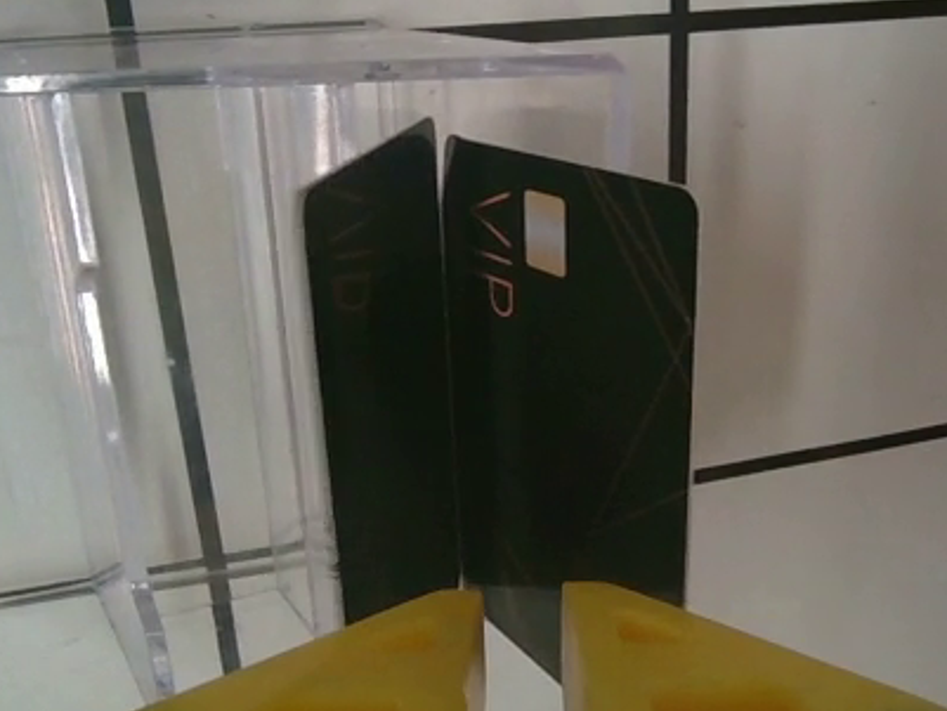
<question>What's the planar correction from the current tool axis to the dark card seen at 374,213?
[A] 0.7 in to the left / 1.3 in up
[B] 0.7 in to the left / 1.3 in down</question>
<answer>[A]</answer>
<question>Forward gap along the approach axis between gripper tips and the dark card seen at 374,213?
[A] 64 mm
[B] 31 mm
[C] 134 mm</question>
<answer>[B]</answer>
